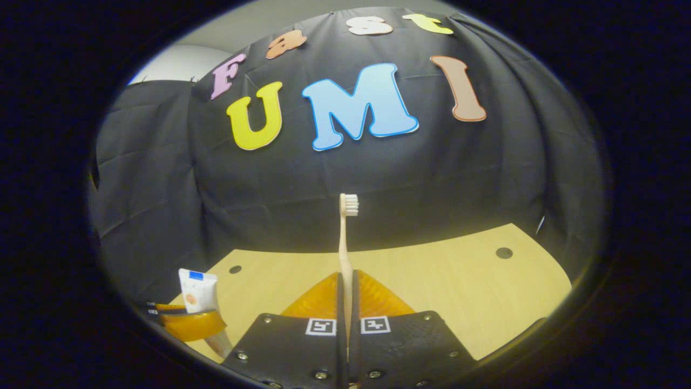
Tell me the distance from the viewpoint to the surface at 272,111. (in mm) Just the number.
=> 583
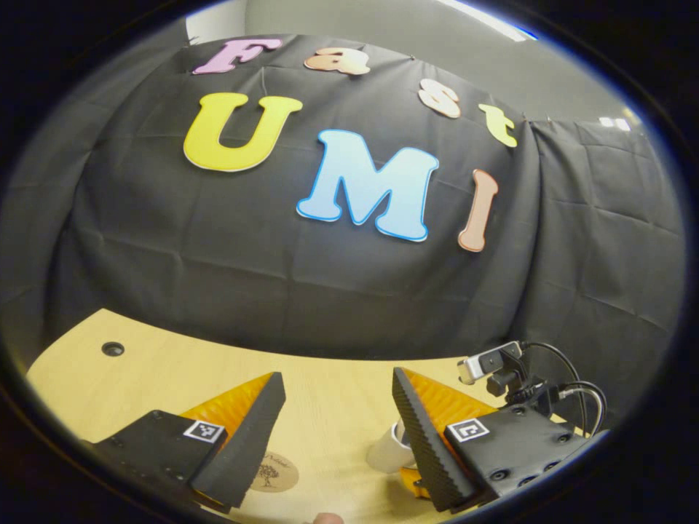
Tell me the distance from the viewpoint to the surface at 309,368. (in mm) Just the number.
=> 510
